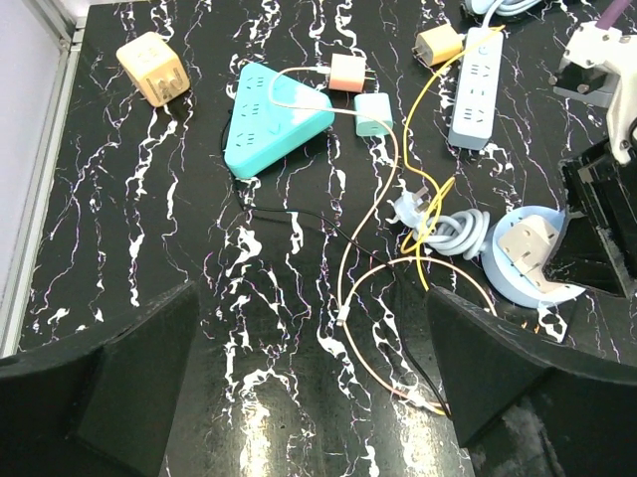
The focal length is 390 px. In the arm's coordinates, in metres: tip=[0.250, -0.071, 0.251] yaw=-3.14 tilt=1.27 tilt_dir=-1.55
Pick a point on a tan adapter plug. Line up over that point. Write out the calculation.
Tan adapter plug: at (153, 67)
Going straight down, the gripper lands at: (325, 360)
Gap right in the image ≈ -0.201 m
Gap up in the image ≈ 0.322 m
Image right, in the arm's axes = (cos(yaw), sin(yaw)) = (cos(-3.14), sin(-3.14)) = (-1.000, -0.002)
Image up, in the arm's axes = (-sin(yaw), cos(yaw)) = (0.002, -1.000)
Move = gap right · image right + gap up · image up = -0.201 · (-1.000, -0.002) + 0.322 · (0.002, -1.000) = (0.202, -0.322) m
New position = tip + move = (0.250, -0.071) + (0.202, -0.322) = (0.452, -0.393) m
Length of the move = √(0.202² + (-0.322)²) = 0.380 m
Lined up already (within 0.02 m)? 0.380 ≥ 0.02, so no
